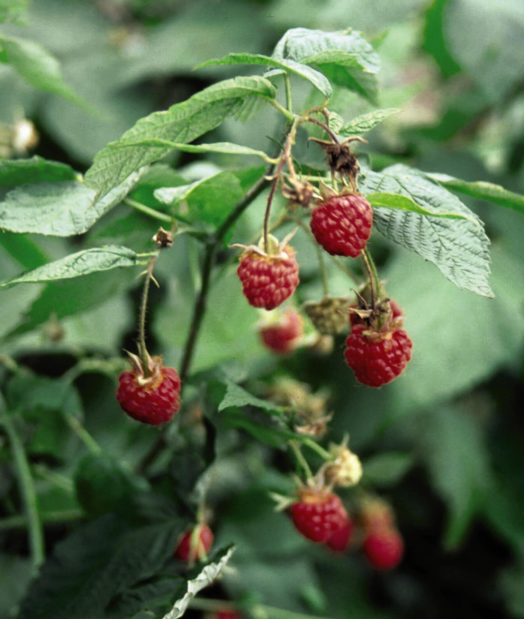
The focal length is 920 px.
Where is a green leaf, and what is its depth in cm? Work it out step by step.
Position in the image: (176, 129)
Opposite edges: (85, 179), (267, 80)
Size in pixels = √((267 - 85)² + (179 - 80)²) = 207 px
Actual size ≈ 4.9 cm
Depth = focal length · actual size / size in pixels = 920 · 4.9 / 207 = 21.8 cm
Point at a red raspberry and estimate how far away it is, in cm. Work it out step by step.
Position in the image: (377, 354)
Opposite edges: (344, 354), (410, 354)
Size in pixels = 410 - 344 = 66 px
Actual size ≈ 1.8 cm
Depth = focal length · actual size / size in pixels = 920 · 1.8 / 66 = 25.1 cm
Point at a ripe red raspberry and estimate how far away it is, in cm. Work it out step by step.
Position in the image: (268, 275)
Opposite edges: (259, 307), (277, 241)
Size in pixels = √((277 - 259)² + (307 - 241)²) = 68 px
Actual size ≈ 1.7 cm
Depth = focal length · actual size / size in pixels = 920 · 1.7 / 68 = 23.0 cm
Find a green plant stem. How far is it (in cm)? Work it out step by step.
Position in the image: (372, 277)
Opposite edges: (366, 247), (374, 308)
Size in pixels = √((374 - 366)² + (308 - 247)²) = 62 px
Actual size ≈ 1.6 cm
Depth = focal length · actual size / size in pixels = 920 · 1.6 / 62 = 23.7 cm
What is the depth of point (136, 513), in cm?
29.2
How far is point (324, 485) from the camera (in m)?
0.290
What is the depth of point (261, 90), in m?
0.222
